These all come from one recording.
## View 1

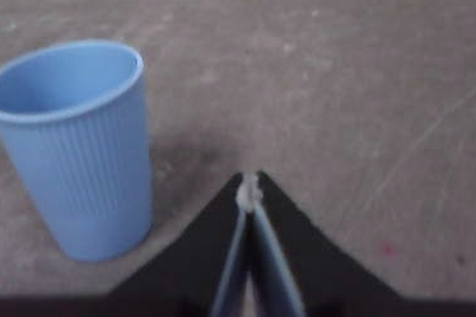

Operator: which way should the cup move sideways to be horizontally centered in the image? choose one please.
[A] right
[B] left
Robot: [A]
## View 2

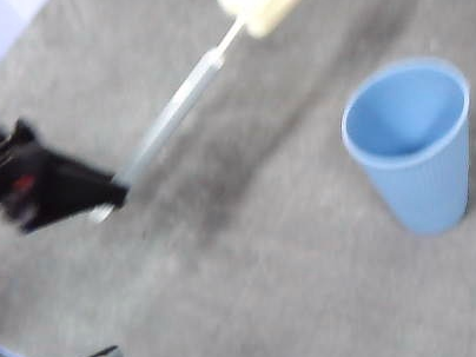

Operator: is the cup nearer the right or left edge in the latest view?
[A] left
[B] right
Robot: [B]
